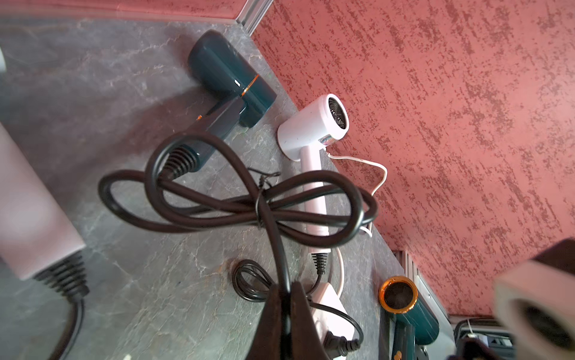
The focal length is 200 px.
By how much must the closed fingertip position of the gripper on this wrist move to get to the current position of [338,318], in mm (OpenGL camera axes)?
(74, -131, -186)

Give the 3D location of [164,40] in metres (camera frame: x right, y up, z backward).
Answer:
(-0.171, 0.182, -0.285)

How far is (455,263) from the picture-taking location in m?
0.562

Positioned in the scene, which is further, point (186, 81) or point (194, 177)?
point (186, 81)

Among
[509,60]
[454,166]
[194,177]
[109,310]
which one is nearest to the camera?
[109,310]

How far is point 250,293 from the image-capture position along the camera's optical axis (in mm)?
225

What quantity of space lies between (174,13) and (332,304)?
0.491 metres

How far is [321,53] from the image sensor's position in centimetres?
45.7

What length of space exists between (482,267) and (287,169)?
0.593 m

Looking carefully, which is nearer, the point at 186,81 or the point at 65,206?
the point at 65,206

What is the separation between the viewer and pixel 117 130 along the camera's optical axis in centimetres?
20.5

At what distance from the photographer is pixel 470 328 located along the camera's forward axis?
0.609 meters

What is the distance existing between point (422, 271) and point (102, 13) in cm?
87.2

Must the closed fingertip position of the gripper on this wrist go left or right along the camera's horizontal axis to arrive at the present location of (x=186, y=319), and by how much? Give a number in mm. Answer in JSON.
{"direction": "left", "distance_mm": 93}

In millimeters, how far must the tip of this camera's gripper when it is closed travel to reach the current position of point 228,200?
50

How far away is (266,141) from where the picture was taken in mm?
357

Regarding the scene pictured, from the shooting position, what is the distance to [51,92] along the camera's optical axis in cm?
18.0

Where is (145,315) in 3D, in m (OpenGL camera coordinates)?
(-0.118, -0.109, -0.170)

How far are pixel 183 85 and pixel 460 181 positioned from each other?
1.914 feet

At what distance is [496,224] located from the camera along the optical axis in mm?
471

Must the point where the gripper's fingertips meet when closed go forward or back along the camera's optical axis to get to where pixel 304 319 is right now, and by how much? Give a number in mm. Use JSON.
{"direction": "back", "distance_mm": 25}

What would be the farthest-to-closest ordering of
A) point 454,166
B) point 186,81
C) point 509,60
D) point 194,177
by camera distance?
point 454,166 → point 509,60 → point 186,81 → point 194,177

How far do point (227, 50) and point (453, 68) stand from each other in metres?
0.406

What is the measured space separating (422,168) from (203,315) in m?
0.517

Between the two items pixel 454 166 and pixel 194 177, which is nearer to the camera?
pixel 194 177

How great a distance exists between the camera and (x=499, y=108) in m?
0.373

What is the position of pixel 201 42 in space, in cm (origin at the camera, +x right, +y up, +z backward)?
(-10.5, 15.9, -25.1)
